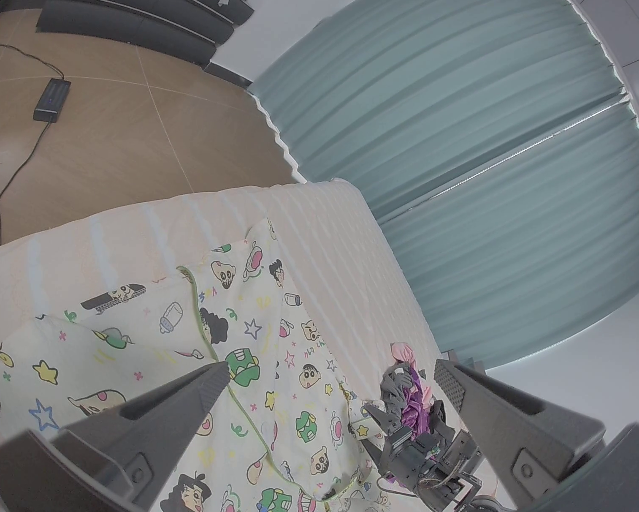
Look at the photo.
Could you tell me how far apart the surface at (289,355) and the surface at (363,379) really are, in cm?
about 24.0 cm
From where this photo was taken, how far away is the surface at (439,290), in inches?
about 61.4 in
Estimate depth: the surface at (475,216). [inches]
about 50.9 in
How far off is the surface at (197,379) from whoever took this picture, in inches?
about 2.8 in
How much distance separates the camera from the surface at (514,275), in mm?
about 1283 mm
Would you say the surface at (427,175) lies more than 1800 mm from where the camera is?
no
